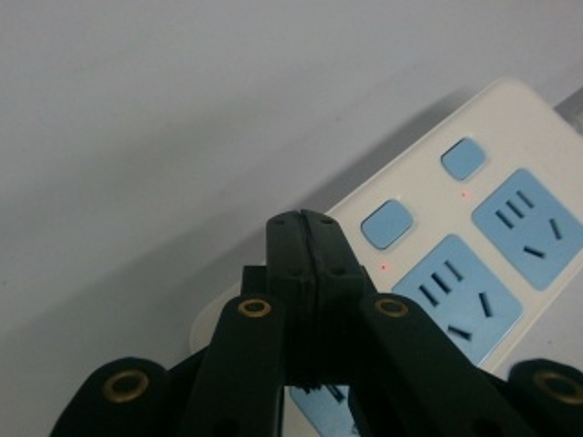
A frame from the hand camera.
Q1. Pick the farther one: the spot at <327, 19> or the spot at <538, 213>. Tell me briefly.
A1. Farther: the spot at <327, 19>

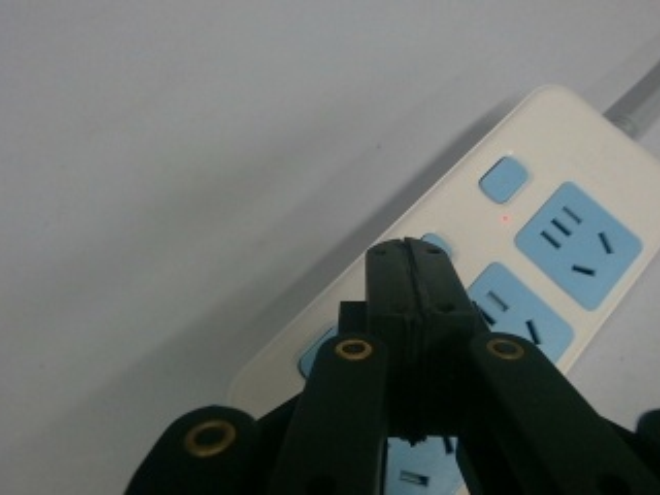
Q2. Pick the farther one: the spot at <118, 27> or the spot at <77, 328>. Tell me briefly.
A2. Farther: the spot at <118, 27>

